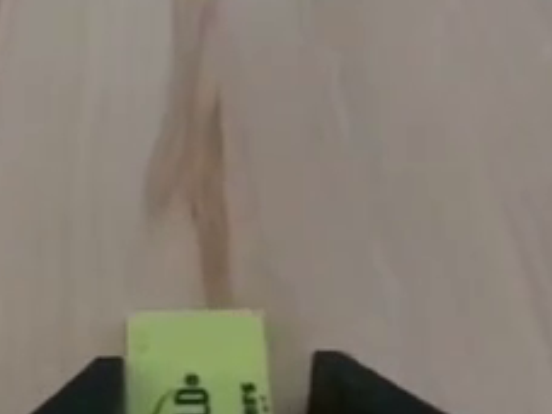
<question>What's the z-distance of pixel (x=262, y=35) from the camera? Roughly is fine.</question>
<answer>126 mm</answer>
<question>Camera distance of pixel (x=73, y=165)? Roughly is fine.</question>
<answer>108 mm</answer>
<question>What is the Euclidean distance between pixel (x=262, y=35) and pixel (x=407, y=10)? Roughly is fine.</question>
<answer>24 mm</answer>
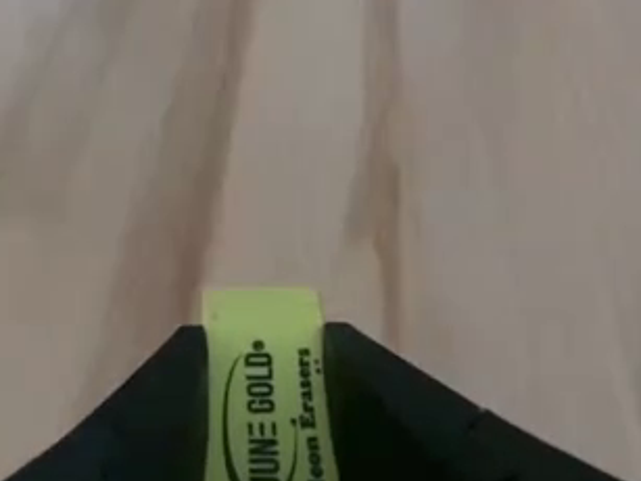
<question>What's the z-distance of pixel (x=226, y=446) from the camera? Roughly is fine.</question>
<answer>98 mm</answer>
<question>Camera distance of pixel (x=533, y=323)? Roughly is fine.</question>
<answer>160 mm</answer>
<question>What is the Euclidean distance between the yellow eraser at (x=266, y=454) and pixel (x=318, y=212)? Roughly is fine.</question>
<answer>91 mm</answer>
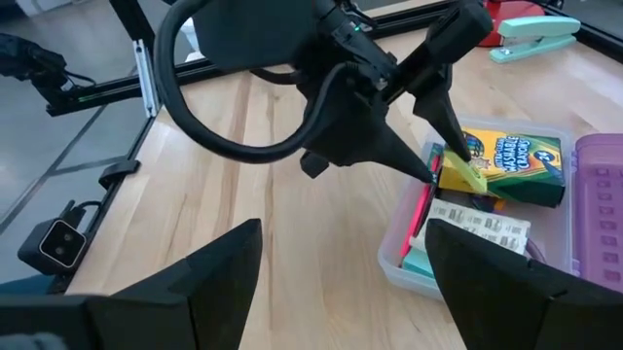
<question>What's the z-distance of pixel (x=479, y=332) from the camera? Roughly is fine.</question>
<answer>78 mm</answer>
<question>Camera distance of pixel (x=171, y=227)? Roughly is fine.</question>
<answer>375 mm</answer>
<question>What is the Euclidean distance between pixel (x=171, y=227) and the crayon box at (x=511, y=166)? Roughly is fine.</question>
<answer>366 mm</answer>
